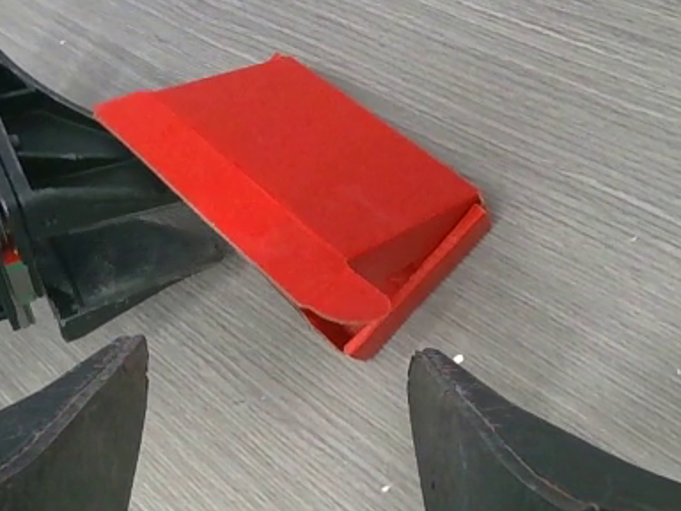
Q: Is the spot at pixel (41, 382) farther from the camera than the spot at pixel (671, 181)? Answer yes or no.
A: Yes
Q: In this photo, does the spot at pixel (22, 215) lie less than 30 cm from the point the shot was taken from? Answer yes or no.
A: Yes
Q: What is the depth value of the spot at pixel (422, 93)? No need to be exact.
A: 33 cm
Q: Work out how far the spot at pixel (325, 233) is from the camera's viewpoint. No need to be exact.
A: 24 cm
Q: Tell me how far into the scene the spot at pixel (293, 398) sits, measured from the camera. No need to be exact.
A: 32 cm
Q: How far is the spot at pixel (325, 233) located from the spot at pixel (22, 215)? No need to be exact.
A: 10 cm
